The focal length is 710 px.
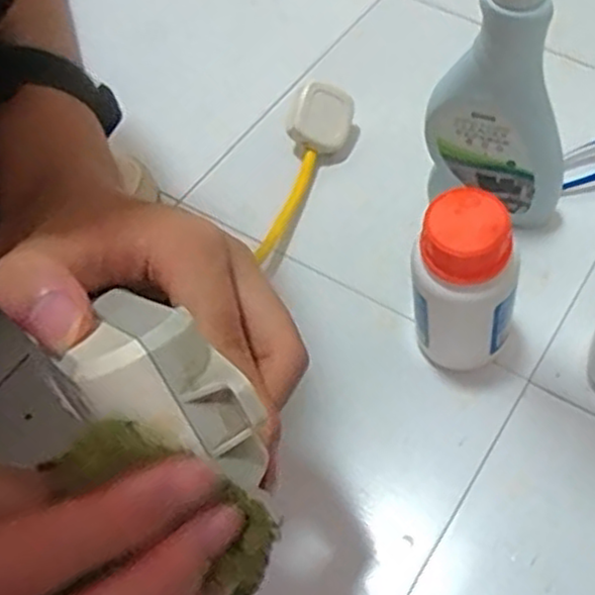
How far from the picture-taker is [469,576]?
39.5 centimetres

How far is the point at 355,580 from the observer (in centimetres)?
40.5

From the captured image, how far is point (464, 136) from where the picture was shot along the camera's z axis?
0.461 metres

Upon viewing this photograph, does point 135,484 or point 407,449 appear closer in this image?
point 135,484

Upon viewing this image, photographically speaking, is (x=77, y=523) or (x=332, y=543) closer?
(x=77, y=523)

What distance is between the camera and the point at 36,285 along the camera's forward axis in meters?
0.225

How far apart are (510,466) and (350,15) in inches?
18.51

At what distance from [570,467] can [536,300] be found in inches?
4.83

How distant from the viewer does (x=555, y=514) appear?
403 mm

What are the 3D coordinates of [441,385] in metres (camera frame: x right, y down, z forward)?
(0.097, 0.059, 0.462)

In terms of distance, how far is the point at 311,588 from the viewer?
0.406 metres

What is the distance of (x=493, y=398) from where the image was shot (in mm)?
451

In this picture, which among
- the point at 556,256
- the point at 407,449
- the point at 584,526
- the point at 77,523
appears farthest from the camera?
the point at 556,256

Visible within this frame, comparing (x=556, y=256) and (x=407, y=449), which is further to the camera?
(x=556, y=256)

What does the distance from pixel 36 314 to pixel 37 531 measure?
0.220 feet

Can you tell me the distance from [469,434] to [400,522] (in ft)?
0.230

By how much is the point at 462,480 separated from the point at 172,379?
281 mm

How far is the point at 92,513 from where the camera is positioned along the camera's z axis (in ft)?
0.585

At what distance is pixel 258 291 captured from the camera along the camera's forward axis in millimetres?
277

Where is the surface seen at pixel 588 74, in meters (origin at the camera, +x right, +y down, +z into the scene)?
(0.262, -0.202, 0.603)

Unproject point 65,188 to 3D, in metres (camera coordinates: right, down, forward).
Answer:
(-0.087, -0.043, 0.307)

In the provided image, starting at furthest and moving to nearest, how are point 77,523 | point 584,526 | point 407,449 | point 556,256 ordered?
1. point 556,256
2. point 407,449
3. point 584,526
4. point 77,523

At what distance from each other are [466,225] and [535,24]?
12.3cm
